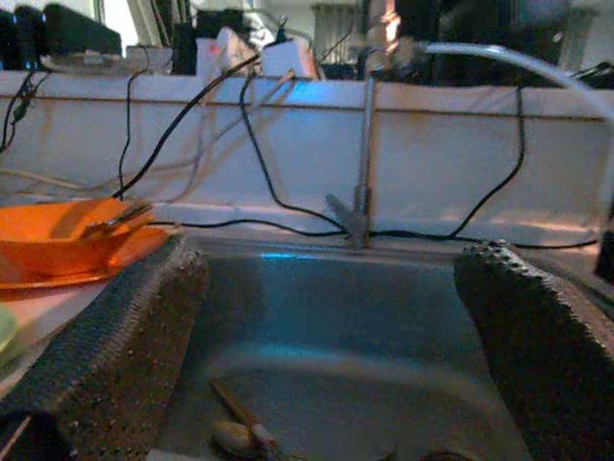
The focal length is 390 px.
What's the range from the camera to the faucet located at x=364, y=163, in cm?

It's roughly 56.1 centimetres from the lens.

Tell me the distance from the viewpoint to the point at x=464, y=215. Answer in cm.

Maybe 61.0 centimetres.

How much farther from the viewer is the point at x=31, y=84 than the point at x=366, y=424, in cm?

Just about 11.2 centimetres.

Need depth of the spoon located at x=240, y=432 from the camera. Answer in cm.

Depth: 46.1 centimetres.

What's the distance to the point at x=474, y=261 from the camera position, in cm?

Roughly 9.2 centimetres from the viewpoint.

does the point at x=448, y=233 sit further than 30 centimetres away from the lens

yes

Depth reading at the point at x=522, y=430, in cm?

Estimated at 7.4 centimetres.

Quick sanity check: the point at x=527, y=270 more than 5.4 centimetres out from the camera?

yes

